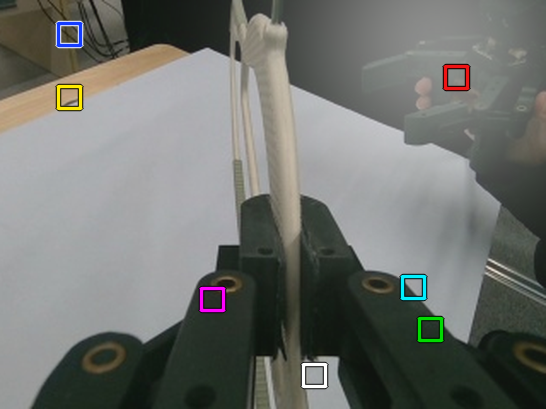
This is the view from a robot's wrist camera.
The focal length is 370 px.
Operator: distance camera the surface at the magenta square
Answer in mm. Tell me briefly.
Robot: Depth: 66 millimetres.
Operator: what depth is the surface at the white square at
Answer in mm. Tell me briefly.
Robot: The depth is 269 millimetres.
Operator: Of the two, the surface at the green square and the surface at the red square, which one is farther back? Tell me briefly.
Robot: The surface at the red square is deeper.
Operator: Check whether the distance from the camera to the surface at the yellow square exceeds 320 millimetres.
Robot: yes
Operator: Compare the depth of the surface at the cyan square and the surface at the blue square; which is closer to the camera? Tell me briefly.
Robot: The surface at the cyan square is the nearer one.
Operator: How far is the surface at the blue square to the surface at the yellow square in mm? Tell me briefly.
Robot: They're about 1237 millimetres apart.
